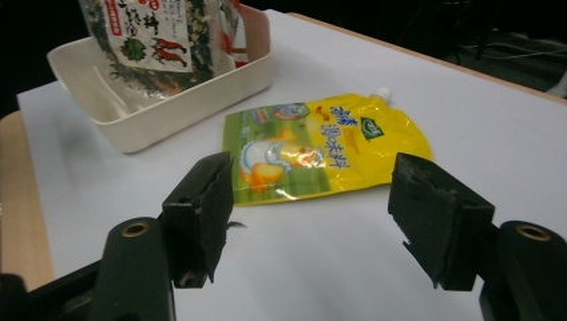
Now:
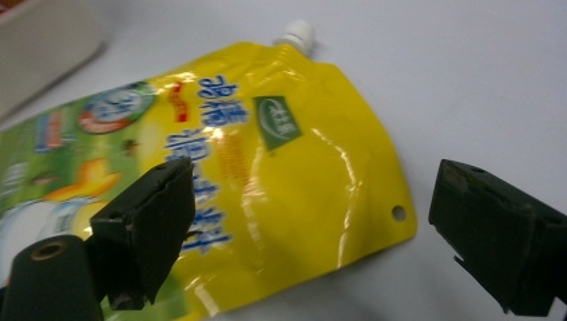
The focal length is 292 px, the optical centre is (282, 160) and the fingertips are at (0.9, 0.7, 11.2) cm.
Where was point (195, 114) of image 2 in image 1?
[333, 119]
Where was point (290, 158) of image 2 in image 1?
[378, 143]
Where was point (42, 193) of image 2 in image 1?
[262, 138]
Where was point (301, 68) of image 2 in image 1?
[384, 109]
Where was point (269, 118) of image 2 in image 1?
[367, 127]
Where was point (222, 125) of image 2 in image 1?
[346, 125]
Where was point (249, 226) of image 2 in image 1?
[359, 164]
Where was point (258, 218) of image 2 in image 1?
[363, 162]
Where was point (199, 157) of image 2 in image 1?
[336, 135]
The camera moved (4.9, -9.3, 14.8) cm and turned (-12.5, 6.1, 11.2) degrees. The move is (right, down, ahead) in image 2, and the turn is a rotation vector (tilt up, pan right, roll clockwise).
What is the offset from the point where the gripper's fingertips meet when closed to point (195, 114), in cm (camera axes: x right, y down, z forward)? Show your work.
In image 1: (333, 119)
Lens distortion: small
Corrected for the turn = (333, 119) rotated by (12.5, -6.1, -11.2) degrees = (288, 45)
Shift in x = 288 - 195 = 93 px
Pixels from centre = 288 - 282 = 6 px
Depth = (focal length * move right - pixels from centre * move ahead) / shift = (292 * 4.9 - 6 * 14.8) / 93 = (1430.8 - 88.8) / 93 = 1342 / 93 = 14.4 cm
Right of the camera = (x - centre x) * depth / focal length = (195 - 282) * 14.4 / 292 = -4.3 cm
Down from the camera = (y - centre y) * depth / focal length = (114 - 160) * 14.4 / 292 = -2.3 cm
Offset = (right, down, depth) - fingertips = (-4.3, -2.3, 14.4) - (0.9, 0.7, 11.2) = (-5.2, -3.0, 3.2) cm
Would closing now pinch that exact spot? no
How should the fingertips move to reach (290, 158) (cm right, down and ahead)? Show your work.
In image 1: (378, 143)
Lens distortion: small
Corrected for the turn = (378, 143) rotated by (12.5, -6.1, -11.2) degrees = (337, 63)
Shift in y = 63 - 158 = -95 px
Pixels from centre = 63 - 160 = -97 px
Depth = (focal length * move down - pixels from centre * move ahead) / shift = (292 * (-9.3) - (-97) * 14.8) / (-95) = (-2715.6 - (-1435.6)) / (-95) = -1280 / (-95) = 13.5 cm
Right of the camera = (x - centre x) * depth / focal length = (290 - 282) * 13.5 / 292 = 0.4 cm
Down from the camera = (y - centre y) * depth / focal length = (158 - 160) * 13.5 / 292 = -0.1 cm
Offset = (right, down, depth) - fingertips = (0.4, -0.1, 13.5) - (0.9, 0.7, 11.2) = (-0.5, -0.8, 2.3) cm
Would closing now pinch that exact spot? no
